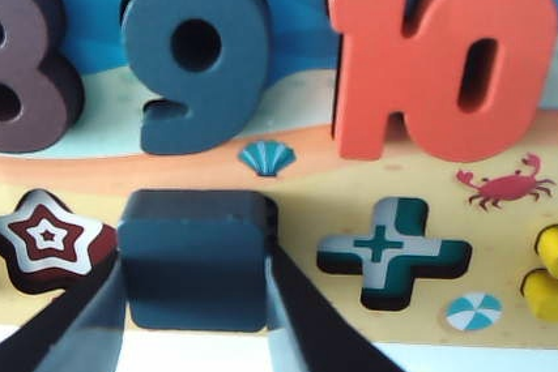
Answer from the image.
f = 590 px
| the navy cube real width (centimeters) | 3 |
